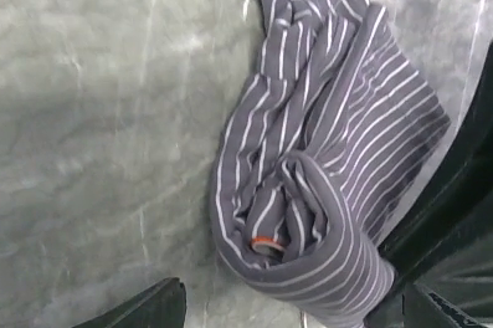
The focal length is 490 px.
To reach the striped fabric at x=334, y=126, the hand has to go right.
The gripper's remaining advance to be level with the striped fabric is 3.1 inches.
